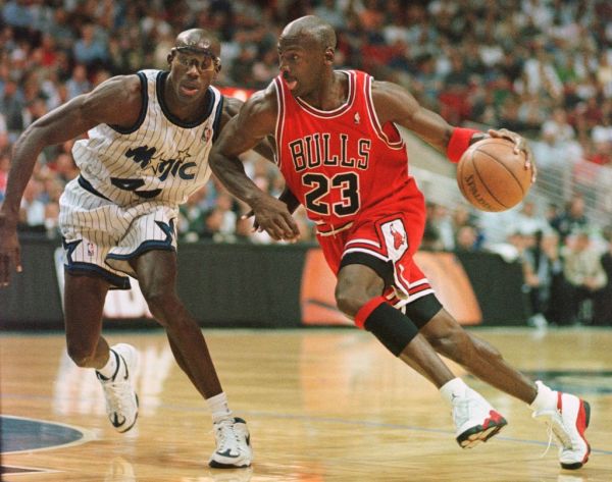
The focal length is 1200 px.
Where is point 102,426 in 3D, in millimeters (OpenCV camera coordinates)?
(-1141, 1041, 6734)

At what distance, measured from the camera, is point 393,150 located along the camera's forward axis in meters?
5.84

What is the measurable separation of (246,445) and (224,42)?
16195mm

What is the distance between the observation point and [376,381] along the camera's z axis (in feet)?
31.8

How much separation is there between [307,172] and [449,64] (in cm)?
1850

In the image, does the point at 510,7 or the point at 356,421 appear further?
the point at 510,7

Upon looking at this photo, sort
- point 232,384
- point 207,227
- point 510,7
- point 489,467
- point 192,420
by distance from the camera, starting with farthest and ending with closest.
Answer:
point 510,7
point 207,227
point 232,384
point 192,420
point 489,467

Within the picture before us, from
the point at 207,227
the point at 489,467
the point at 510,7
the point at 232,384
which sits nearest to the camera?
the point at 489,467

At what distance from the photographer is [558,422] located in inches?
219

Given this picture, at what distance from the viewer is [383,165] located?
5.83 metres

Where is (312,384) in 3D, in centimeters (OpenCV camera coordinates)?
(5, 111, 930)

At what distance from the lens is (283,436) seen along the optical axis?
6.41 m

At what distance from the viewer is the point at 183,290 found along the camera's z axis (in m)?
15.0

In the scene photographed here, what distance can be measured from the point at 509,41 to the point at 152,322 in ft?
42.7

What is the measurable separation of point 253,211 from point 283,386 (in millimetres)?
3782

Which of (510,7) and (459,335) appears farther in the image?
(510,7)

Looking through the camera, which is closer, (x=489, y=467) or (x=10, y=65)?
(x=489, y=467)

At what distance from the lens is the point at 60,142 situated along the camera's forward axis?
590 cm

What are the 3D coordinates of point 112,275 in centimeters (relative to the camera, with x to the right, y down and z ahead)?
(-101, 18, 630)

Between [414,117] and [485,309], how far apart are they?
40.5ft

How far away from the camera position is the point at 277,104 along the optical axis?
18.8 ft

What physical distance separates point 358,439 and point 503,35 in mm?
20106

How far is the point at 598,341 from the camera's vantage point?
52.1 feet
